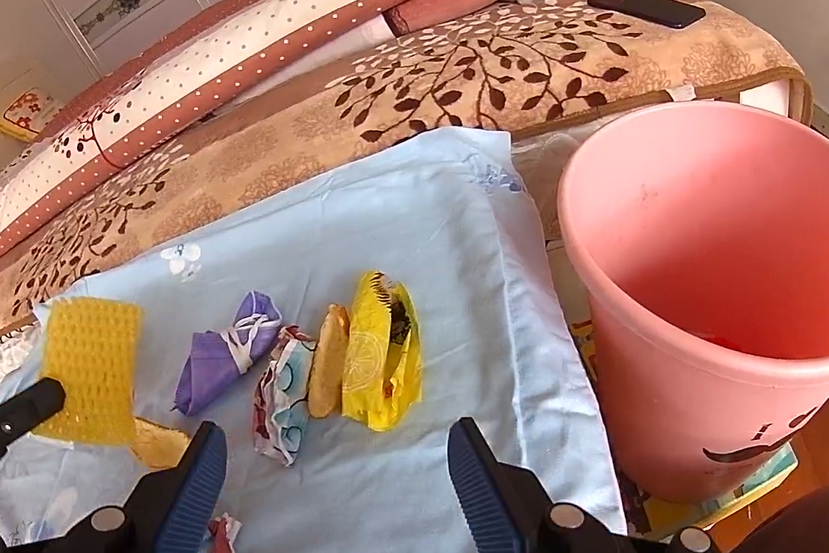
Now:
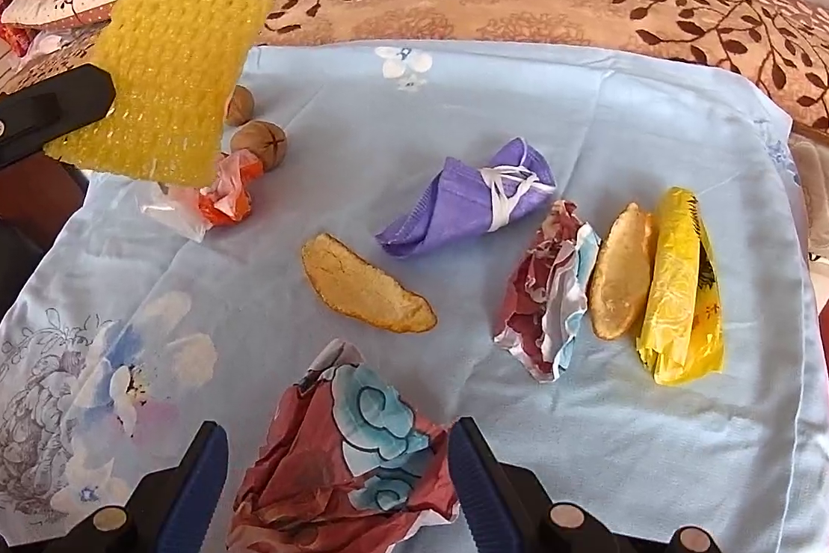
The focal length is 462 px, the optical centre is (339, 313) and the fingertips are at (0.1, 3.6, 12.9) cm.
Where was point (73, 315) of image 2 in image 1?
[7, 526]
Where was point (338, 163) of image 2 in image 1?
[149, 358]
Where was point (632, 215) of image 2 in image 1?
[332, 314]
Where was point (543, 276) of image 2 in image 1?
[264, 393]
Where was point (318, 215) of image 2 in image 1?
[138, 404]
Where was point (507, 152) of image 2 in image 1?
[243, 307]
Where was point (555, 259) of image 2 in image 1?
[270, 377]
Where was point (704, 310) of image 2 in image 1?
[398, 359]
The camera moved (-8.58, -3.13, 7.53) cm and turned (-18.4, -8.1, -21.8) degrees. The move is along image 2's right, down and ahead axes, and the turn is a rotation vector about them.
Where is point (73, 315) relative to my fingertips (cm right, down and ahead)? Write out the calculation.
Same point in image 1: (7, 526)
Lens distortion: too large to triangulate
Depth by eye ≈ 27.0 cm
Right of the camera ≈ -17.7 cm
Down from the camera ≈ 0.2 cm
From the fingertips = (right, down, depth) - fingertips = (-17.7, 0.2, 27.0) - (0.1, 3.6, 12.9) = (-17.8, -3.4, 14.1) cm
Between the fingers? no
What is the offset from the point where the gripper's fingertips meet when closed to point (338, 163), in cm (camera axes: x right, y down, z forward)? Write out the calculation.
Same point in image 1: (149, 358)
Lens distortion: too large to triangulate
Depth by eye ≈ 27.7 cm
Right of the camera ≈ -0.1 cm
Down from the camera ≈ -9.3 cm
From the fingertips = (right, down, depth) - fingertips = (-0.1, -9.3, 27.7) - (0.1, 3.6, 12.9) = (-0.2, -12.9, 14.8) cm
Between the fingers? no
